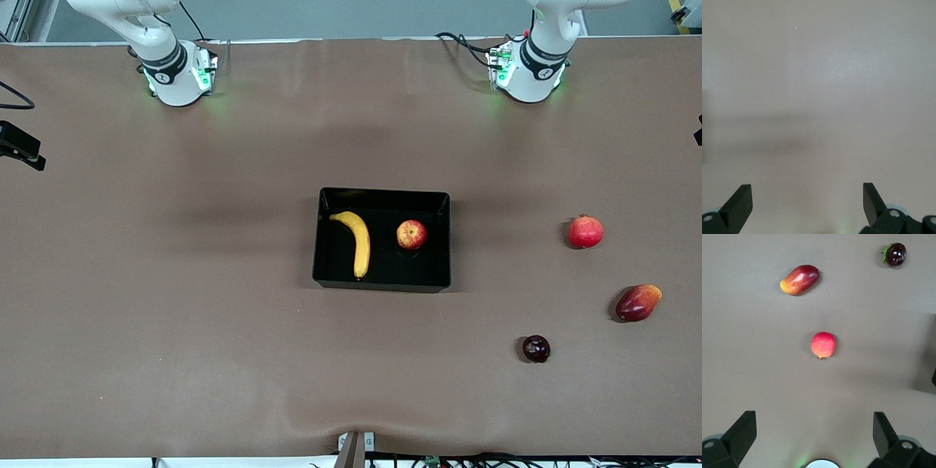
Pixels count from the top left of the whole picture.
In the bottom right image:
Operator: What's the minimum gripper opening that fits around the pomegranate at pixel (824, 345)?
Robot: About 0.076 m.
